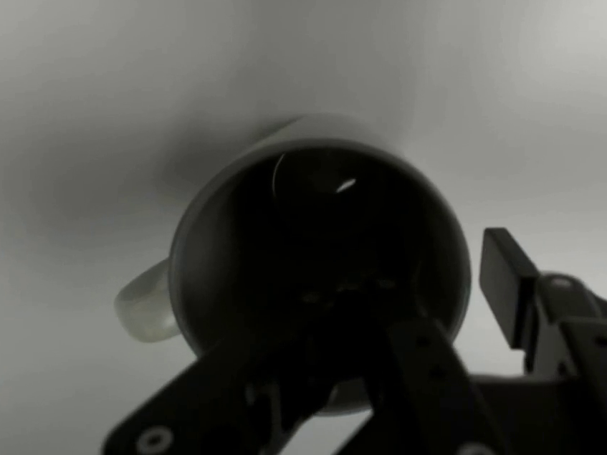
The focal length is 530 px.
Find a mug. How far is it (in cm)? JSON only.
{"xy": [263, 256], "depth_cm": 22.1}
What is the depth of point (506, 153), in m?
0.257
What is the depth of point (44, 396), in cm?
29.2
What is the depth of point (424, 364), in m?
0.091
